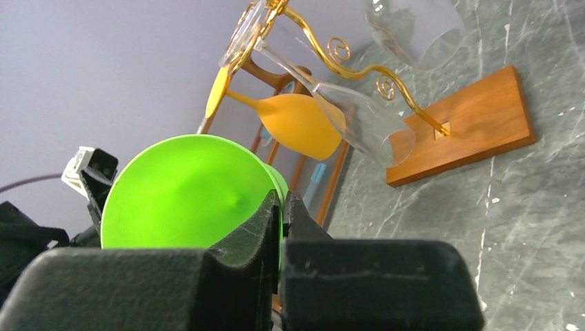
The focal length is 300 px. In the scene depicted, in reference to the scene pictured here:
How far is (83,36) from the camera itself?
2.052 ft

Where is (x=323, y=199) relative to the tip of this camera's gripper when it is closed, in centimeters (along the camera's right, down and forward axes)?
(5.9, 5.6, 48.6)

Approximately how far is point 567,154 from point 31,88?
2.813ft

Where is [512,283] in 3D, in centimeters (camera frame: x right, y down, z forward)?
(22.6, 12.6, 31.3)

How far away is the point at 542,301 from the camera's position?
0.940 feet

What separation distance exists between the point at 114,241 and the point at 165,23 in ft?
2.390

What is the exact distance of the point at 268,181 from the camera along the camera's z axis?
0.491 ft

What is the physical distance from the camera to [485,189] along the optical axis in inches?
14.92

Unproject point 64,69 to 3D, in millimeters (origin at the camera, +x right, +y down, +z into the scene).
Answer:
(-476, -192, 603)

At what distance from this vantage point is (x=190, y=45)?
2.409ft

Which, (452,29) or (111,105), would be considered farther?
(111,105)

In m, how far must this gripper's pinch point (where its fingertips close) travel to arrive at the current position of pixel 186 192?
0.051

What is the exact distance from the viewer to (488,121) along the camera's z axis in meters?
0.394

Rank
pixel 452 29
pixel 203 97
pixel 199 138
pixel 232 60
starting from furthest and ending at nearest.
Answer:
pixel 203 97, pixel 452 29, pixel 232 60, pixel 199 138

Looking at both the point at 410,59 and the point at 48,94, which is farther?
the point at 48,94

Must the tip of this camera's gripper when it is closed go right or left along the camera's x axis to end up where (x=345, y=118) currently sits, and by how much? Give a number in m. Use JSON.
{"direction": "right", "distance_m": 0.055}

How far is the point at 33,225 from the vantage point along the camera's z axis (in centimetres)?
30.1

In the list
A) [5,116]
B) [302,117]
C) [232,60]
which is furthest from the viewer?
[5,116]

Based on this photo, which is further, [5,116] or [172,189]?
[5,116]

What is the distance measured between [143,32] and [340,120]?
60.6 centimetres

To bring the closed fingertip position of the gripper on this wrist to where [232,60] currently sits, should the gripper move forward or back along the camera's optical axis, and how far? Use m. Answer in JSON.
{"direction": "forward", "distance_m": 0.105}

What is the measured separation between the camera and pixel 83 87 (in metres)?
0.615

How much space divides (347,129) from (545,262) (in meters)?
0.239

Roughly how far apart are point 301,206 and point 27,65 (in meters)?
0.724

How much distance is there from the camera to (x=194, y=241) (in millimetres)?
155

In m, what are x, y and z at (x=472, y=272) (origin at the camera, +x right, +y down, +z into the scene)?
(0.206, 0.127, 0.350)

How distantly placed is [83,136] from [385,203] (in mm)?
610
